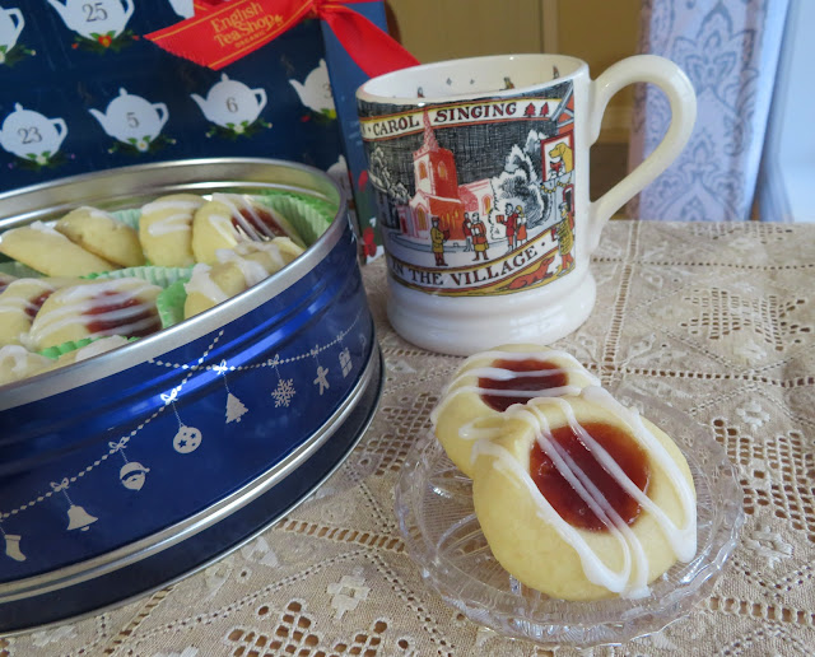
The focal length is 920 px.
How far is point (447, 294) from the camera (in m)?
0.348
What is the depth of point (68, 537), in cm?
26.3
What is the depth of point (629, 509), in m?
0.251
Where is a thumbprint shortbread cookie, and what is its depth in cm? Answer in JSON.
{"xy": [585, 497], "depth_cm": 25.2}
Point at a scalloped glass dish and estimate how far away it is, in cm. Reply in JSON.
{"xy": [531, 609], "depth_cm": 25.0}
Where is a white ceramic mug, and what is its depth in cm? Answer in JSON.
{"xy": [499, 190], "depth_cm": 32.5}
